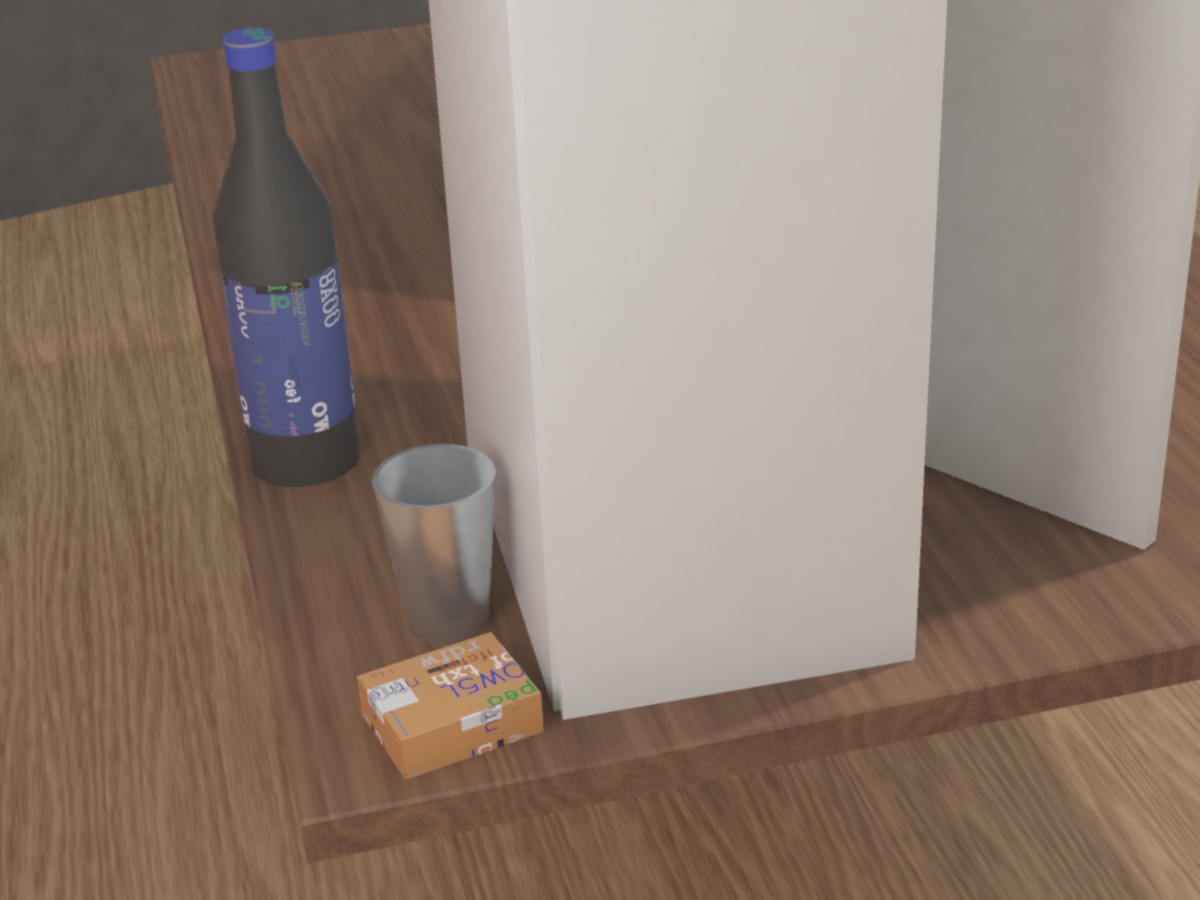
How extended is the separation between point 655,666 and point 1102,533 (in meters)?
0.322

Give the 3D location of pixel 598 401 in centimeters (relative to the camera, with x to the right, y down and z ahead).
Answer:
(-0.1, -2.5, 100.8)

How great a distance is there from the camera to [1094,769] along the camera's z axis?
2040 millimetres

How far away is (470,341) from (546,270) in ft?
0.965

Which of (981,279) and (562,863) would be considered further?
(562,863)

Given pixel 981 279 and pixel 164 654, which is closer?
pixel 981 279

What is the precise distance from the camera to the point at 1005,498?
4.207 ft

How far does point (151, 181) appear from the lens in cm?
347.7

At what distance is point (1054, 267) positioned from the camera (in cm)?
118.0

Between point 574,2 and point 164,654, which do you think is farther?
point 164,654

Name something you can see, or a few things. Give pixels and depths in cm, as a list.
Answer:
- cup (439, 537): 112.2 cm

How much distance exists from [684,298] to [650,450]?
87 millimetres

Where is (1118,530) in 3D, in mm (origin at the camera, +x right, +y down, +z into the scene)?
(322, 50, 1228)

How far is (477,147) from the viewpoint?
3.544 ft

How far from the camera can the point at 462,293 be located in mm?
1258

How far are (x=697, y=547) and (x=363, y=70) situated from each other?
1.107 m

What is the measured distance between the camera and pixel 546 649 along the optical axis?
110.4 centimetres

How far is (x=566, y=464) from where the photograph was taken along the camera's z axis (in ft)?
3.354
